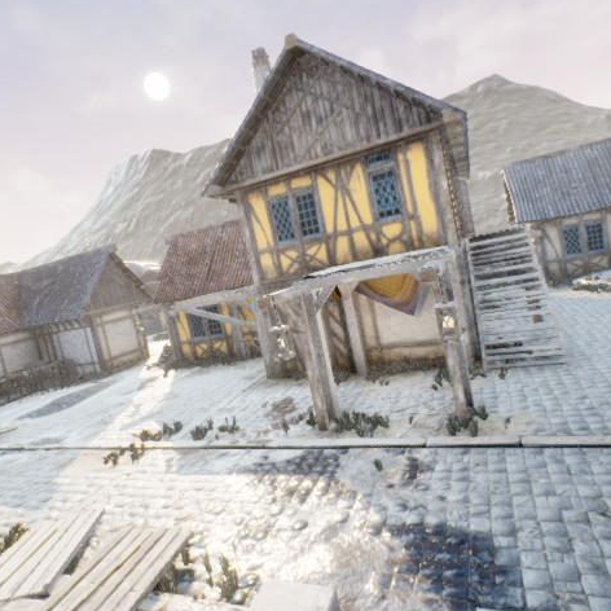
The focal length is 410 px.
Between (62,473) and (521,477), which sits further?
(62,473)

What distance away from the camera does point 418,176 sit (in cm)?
1042

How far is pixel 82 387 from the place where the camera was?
18.0m

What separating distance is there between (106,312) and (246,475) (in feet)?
51.6

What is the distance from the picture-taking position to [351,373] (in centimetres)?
1204

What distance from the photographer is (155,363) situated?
63.6 ft

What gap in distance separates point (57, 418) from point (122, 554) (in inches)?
399

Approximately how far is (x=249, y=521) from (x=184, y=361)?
1240 cm

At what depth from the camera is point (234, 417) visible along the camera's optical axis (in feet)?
32.1

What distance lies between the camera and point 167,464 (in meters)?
8.45

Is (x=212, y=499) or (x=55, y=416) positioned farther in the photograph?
(x=55, y=416)

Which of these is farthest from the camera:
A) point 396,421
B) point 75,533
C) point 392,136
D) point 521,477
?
point 392,136

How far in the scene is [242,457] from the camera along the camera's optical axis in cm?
806

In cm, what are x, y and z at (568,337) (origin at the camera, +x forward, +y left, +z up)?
(1130, -706, -83)

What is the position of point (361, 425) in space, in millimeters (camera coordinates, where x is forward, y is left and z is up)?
(8428, -1124, -2388)

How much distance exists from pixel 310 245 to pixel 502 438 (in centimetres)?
704

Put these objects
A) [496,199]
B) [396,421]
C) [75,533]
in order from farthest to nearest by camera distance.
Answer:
[496,199] → [396,421] → [75,533]

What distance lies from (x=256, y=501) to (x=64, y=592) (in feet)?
8.60

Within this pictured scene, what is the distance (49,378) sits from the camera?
805 inches

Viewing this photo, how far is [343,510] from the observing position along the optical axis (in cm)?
581

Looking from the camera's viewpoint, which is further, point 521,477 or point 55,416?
point 55,416

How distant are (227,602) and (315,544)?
120 cm

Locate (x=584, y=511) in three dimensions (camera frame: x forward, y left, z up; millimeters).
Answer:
(4903, -3204, -2363)
